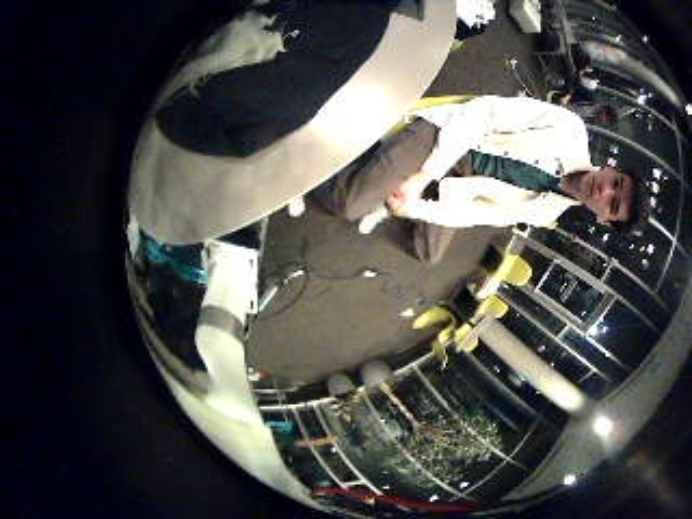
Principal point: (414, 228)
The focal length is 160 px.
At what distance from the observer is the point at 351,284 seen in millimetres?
1297

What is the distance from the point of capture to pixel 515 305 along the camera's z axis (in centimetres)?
291.5

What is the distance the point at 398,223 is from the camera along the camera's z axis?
89.7 centimetres

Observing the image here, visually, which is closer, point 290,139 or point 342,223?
point 290,139

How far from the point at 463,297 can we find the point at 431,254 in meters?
2.599

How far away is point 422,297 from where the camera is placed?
81.22 inches

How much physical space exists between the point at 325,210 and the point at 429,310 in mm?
2356

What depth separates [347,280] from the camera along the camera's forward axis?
125.2 cm

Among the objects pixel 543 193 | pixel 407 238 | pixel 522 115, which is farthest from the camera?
pixel 407 238

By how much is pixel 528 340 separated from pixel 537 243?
291.7cm

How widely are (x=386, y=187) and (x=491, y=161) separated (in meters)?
0.387

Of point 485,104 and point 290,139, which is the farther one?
point 485,104

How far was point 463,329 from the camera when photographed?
8.671ft

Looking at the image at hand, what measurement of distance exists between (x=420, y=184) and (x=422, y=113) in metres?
0.260

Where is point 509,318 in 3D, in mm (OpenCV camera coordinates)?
(2683, 2582, 3864)

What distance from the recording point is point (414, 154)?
0.466 metres

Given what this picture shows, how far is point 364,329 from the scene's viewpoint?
1.677 metres

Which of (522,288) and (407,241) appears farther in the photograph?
(522,288)

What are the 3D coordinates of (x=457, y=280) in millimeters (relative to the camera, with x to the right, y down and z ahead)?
(653, 800, 2425)

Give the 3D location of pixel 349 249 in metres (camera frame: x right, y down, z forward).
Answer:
(-0.492, 0.156, 1.152)

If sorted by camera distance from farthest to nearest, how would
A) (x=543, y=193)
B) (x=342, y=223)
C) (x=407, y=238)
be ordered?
(x=342, y=223) > (x=407, y=238) > (x=543, y=193)

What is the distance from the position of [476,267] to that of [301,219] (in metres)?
2.598

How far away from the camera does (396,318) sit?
6.390 feet
